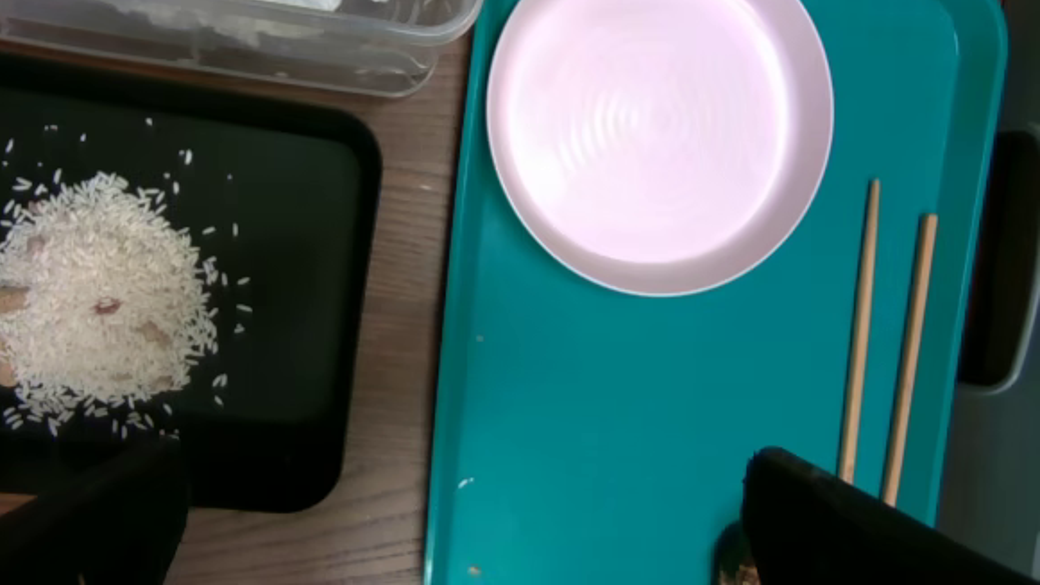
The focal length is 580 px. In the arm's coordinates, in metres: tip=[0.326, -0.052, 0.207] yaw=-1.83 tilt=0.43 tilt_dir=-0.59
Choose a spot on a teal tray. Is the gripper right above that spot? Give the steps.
Teal tray: pixel (616, 398)
Going straight down, the gripper lands at: (406, 306)
Offset right in the image: about 0.116 m
Offset up in the image: about -0.052 m
Image right, in the arm's axes = (cos(yaw), sin(yaw)) = (cos(-1.83), sin(-1.83)) = (-0.256, -0.967)
Image up, in the arm's axes = (-sin(yaw), cos(yaw)) = (0.967, -0.256)
Move = offset right * image right + offset up * image up = 0.116 * (-0.256, -0.967) + (-0.052) * (0.967, -0.256) = (-0.080, -0.099) m
Target = tip + move = (0.326, -0.052) + (-0.080, -0.099) = (0.246, -0.151) m
Distance to move = sqrt((-0.080)^2 + (-0.099)^2) = 0.127 m
Lined up (within 0.02 m)? 0.127 >= 0.02, so no
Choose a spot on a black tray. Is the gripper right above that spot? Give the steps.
Black tray: pixel (298, 152)
Going straight down, the gripper lands at: (406, 306)
Offset right in the image: about -0.055 m
Offset up in the image: about 0.078 m
Image right, in the arm's axes = (cos(yaw), sin(yaw)) = (cos(-1.83), sin(-1.83)) = (-0.256, -0.967)
Image up, in the arm's axes = (-sin(yaw), cos(yaw)) = (0.967, -0.256)
Move = offset right * image right + offset up * image up = -0.055 * (-0.256, -0.967) + 0.078 * (0.967, -0.256) = (0.090, 0.033) m
Target = tip + move = (0.326, -0.052) + (0.090, 0.033) = (0.416, -0.019) m
Distance to move = sqrt(0.090^2 + 0.033^2) = 0.096 m
Lined up (within 0.02 m)? 0.096 >= 0.02, so no
